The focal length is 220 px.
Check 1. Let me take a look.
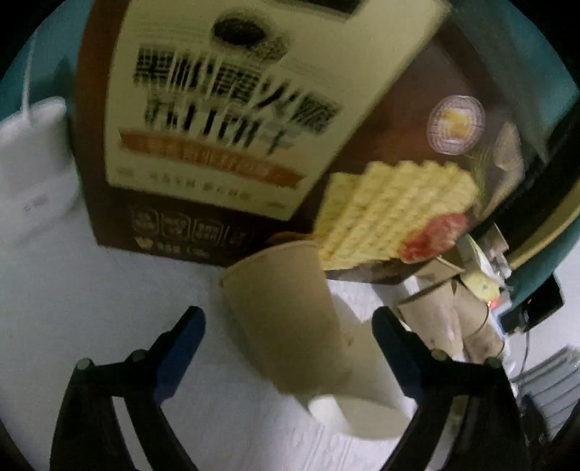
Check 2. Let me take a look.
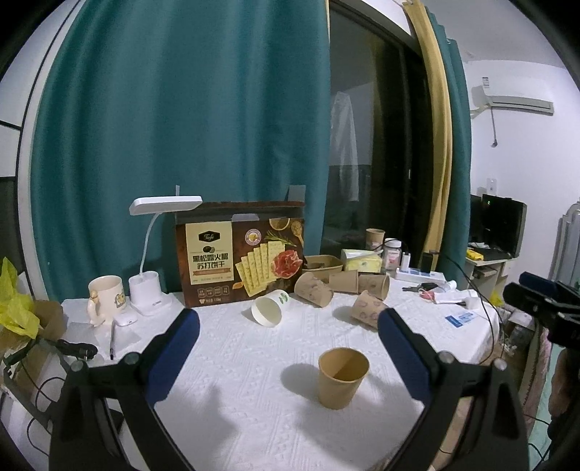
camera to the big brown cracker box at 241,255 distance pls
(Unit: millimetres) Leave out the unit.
588
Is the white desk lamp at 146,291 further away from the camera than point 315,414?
Yes.
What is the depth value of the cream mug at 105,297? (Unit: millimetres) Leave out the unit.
401
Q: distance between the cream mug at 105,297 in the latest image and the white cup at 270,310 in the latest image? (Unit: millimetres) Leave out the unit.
430
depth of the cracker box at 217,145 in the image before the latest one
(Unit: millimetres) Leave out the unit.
91
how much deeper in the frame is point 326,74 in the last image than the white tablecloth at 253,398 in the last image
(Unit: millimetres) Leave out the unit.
195
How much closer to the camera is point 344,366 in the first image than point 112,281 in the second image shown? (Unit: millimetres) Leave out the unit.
357
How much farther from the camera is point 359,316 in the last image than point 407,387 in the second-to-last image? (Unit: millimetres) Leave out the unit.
433
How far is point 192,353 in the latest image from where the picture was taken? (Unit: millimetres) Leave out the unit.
384
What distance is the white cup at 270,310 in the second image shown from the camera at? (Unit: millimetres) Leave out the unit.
517
